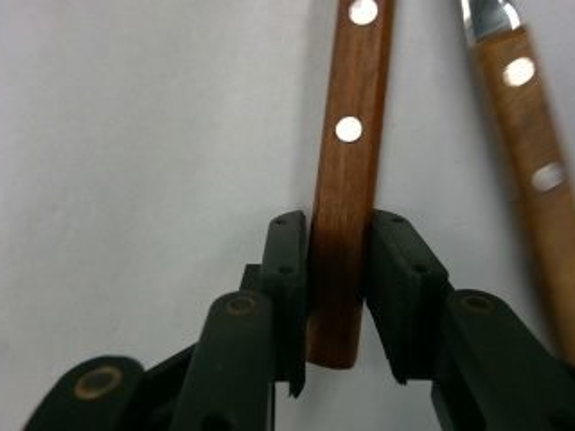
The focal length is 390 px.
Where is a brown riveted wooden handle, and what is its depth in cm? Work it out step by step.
Position in the image: (344, 196)
Opposite edges: (325, 365), (363, 25)
Size in pixels = sqrt((363 - 325)^2 + (365 - 25)^2) = 342 px
Actual size ≈ 7.8 cm
Distance = focal length * actual size / size in pixels = 390 * 7.8 / 342 = 8.9 cm
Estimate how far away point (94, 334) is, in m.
0.112
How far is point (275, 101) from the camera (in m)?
0.107
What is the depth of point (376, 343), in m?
0.111
